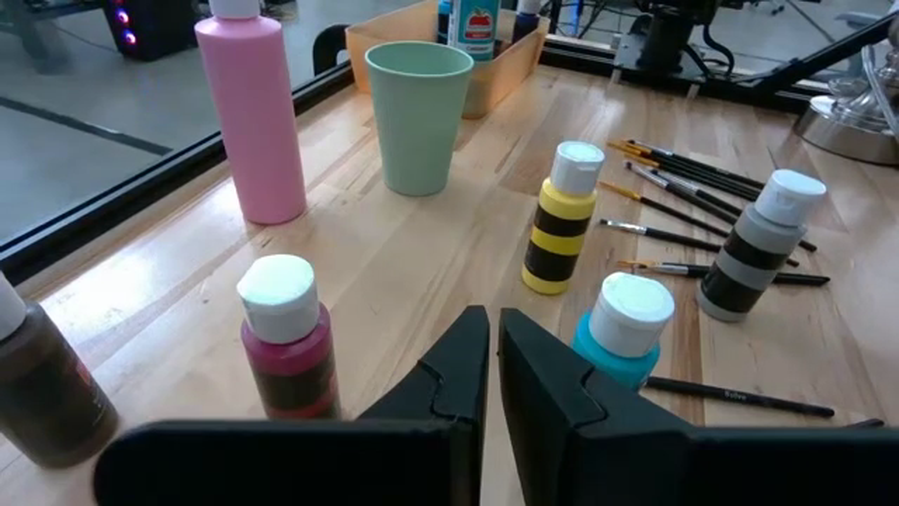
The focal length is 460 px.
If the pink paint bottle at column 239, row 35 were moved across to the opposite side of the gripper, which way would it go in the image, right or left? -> right
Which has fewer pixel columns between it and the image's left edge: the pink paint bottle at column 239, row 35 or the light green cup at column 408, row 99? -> the pink paint bottle
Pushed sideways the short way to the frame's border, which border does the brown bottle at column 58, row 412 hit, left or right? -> left
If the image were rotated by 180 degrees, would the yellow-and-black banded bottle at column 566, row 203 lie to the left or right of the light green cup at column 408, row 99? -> left
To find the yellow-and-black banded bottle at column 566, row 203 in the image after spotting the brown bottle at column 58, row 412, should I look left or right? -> right
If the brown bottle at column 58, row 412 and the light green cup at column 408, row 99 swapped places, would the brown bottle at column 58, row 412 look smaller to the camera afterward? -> yes
